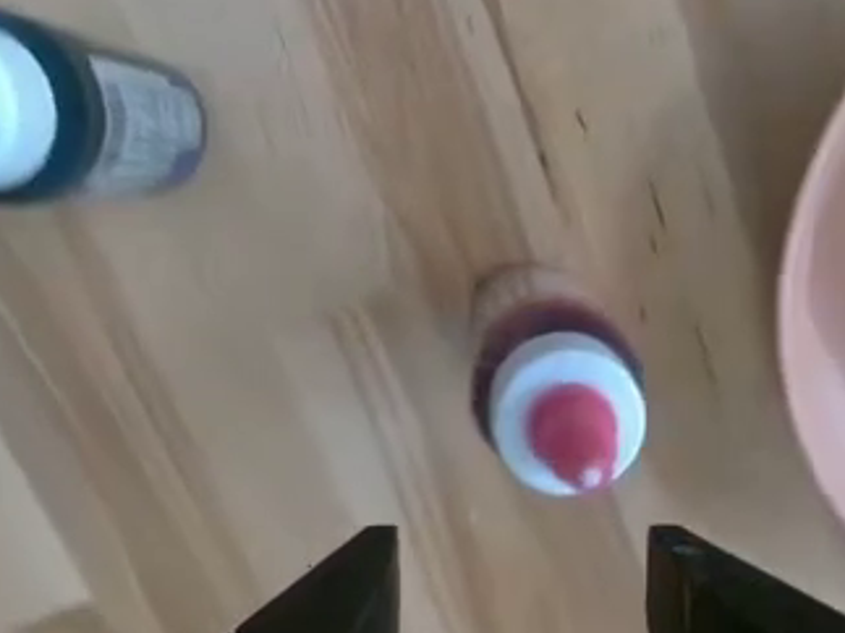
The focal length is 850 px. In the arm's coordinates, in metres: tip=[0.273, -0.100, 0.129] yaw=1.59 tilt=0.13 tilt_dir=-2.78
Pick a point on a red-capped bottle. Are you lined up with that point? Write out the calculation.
Red-capped bottle: at (561, 411)
Where the gripper would land: (521, 467)
Offset right in the image ≈ 0.006 m
Offset up in the image ≈ 0.010 m
Image right, in the arm's axes = (cos(yaw), sin(yaw)) = (cos(1.59), sin(1.59)) = (-0.019, 1.000)
Image up, in the arm's axes = (-sin(yaw), cos(yaw)) = (-1.000, -0.019)
Move = offset right * image right + offset up * image up = 0.006 * (-0.019, 1.000) + 0.010 * (-1.000, -0.019) = (-0.010, 0.006) m
New position = tip + move = (0.273, -0.100) + (-0.010, 0.006) = (0.263, -0.094) m
Distance to move = sqrt((-0.010)^2 + 0.006^2) = 0.012 m
Lined up (within 0.02 m)? 0.012 < 0.02, so yes
